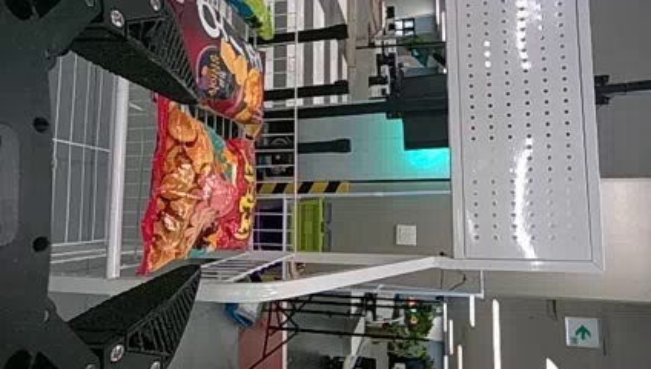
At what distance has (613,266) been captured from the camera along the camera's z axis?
183.9cm

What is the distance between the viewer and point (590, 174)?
0.47 meters

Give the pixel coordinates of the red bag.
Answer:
(200, 185)

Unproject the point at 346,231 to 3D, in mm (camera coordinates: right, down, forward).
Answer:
(103, 318, 2200)

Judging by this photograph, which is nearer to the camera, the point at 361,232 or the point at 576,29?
the point at 576,29

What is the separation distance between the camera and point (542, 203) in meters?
0.48

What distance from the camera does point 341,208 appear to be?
7.264 ft

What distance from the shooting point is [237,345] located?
2.32 metres

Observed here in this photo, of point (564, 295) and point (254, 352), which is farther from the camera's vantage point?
point (254, 352)

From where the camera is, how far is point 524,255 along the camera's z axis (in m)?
0.48

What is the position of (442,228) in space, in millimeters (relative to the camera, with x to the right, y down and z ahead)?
(697, 280, 2064)

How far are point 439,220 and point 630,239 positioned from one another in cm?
101.2

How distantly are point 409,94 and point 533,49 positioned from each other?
3.243 ft

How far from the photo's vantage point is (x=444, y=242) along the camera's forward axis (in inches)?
80.90

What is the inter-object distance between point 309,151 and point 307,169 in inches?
21.11

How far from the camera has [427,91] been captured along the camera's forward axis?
1.45m

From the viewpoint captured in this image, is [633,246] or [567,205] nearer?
[567,205]

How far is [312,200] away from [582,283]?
5.289ft
